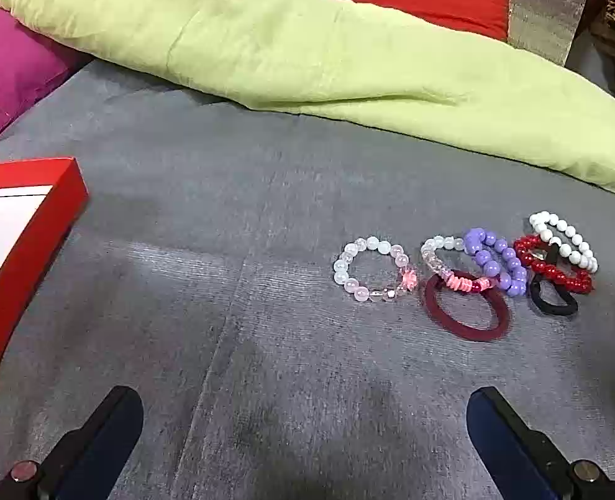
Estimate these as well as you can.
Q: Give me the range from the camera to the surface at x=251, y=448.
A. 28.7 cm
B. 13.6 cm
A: B.
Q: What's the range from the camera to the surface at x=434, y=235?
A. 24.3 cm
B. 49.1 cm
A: A.
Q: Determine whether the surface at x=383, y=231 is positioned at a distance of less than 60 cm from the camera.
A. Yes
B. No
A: A.
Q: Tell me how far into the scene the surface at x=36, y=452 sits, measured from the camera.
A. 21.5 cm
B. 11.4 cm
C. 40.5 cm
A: B.
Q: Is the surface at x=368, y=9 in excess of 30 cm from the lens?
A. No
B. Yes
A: B.
